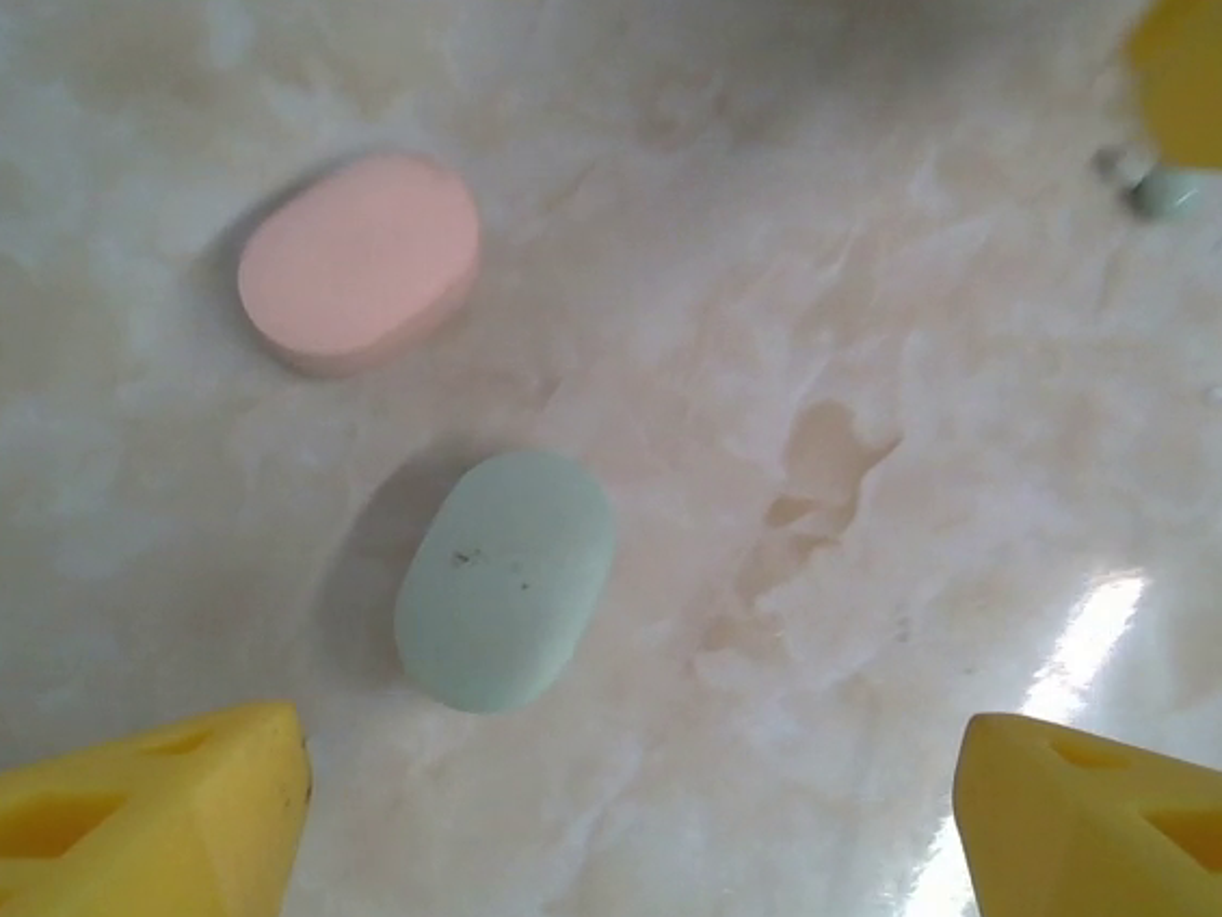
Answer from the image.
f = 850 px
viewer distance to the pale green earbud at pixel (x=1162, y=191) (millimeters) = 255
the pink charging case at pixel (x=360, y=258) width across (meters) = 0.059
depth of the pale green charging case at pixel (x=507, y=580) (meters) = 0.183
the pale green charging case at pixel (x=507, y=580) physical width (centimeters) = 4.0
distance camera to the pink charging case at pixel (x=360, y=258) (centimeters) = 19.7
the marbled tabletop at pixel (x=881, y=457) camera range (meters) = 0.232
